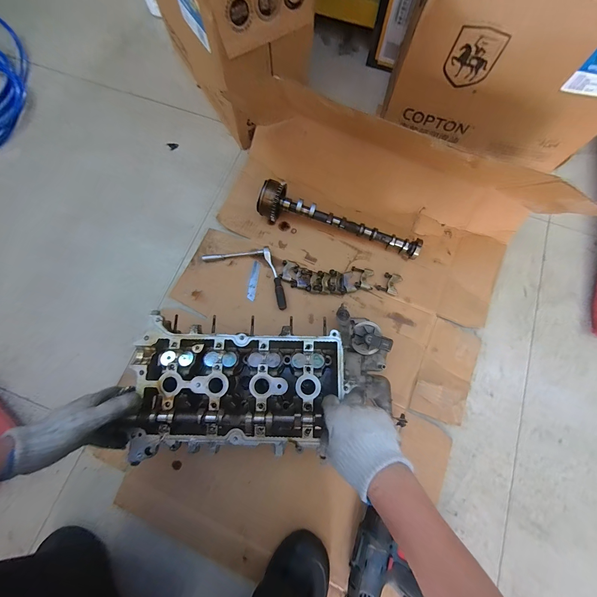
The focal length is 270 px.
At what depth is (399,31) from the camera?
0.709 m

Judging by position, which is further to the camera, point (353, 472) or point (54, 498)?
point (54, 498)

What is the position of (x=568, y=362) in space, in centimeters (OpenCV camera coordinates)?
(57.8, 13.6, 57.2)

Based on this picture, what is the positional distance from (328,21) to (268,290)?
2.757 feet

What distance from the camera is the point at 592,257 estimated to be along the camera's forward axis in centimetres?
63.4

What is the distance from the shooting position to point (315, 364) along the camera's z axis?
453 millimetres

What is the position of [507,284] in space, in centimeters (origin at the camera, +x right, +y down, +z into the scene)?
(48.5, -3.1, 62.1)

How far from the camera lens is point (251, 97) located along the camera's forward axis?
0.605m

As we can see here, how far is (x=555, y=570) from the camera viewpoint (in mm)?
476

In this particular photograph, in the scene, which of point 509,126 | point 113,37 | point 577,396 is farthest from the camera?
point 113,37

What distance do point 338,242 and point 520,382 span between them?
1.601 ft

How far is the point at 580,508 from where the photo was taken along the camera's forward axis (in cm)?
50.1

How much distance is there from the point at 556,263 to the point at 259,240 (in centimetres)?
70.6

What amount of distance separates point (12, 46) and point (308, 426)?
1.387m

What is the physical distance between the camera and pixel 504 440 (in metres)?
0.532

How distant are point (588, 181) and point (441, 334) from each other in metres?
0.600

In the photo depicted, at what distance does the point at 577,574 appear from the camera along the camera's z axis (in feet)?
1.561

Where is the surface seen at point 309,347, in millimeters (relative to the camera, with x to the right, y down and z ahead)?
(19, 83, 454)

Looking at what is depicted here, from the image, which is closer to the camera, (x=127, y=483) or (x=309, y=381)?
(x=309, y=381)

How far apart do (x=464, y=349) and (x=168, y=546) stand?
68.4 cm

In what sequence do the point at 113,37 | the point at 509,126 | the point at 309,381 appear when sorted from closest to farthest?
the point at 309,381 < the point at 509,126 < the point at 113,37

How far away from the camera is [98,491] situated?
1.666 ft

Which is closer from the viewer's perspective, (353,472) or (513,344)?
(353,472)
